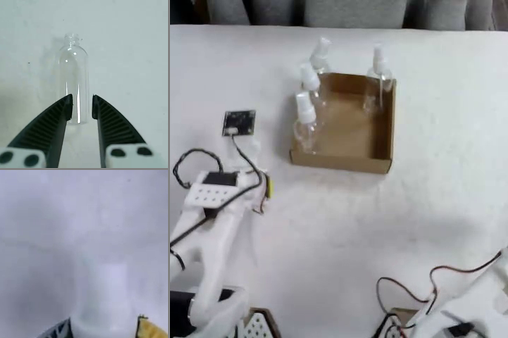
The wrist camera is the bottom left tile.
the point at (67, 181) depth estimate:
14 cm.
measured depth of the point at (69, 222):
14 cm.
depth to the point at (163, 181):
14 cm.
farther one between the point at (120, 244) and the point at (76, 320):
The point at (120, 244).
